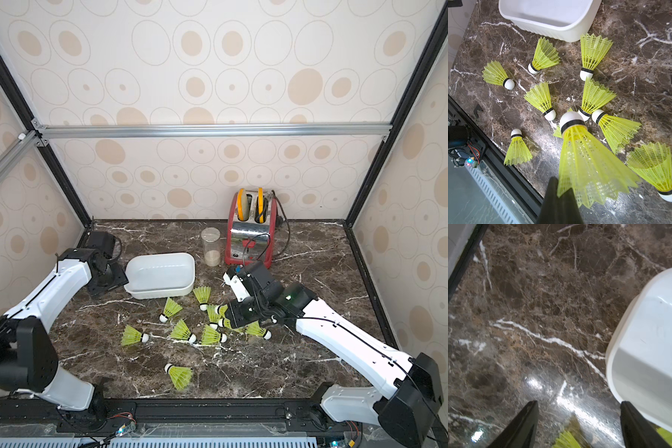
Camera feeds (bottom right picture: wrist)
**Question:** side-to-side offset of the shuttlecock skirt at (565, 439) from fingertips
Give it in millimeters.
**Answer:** Left: 22 mm

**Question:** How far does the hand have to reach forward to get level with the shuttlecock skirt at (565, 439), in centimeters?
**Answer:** Approx. 5.5 cm

